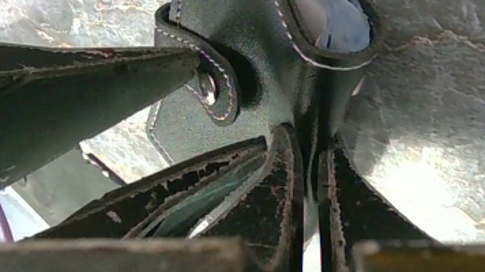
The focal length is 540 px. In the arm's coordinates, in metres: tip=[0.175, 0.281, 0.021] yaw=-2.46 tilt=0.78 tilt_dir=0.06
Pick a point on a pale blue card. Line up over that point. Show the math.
Pale blue card: at (326, 11)
Going straight down, the gripper lands at: (338, 125)
Error right in the image ≈ 0.008 m, after correcting for the viewing angle (in raw pixels, the point is left of the landing spot)
Error up in the image ≈ 0.042 m
Image right, in the arm's axes = (cos(yaw), sin(yaw)) = (cos(-2.46), sin(-2.46)) = (-0.777, -0.630)
Image up, in the arm's axes = (-sin(yaw), cos(yaw)) = (0.630, -0.777)
Move = error right × image right + error up × image up = 0.008 × (-0.777, -0.630) + 0.042 × (0.630, -0.777) = (0.020, -0.038) m
New position = tip + move = (0.175, 0.281) + (0.020, -0.038) = (0.195, 0.243) m
Distance to move = √(0.020² + (-0.038)²) = 0.043 m
Lined up before the move (within 0.02 m)? 0.043 ≥ 0.02, so no
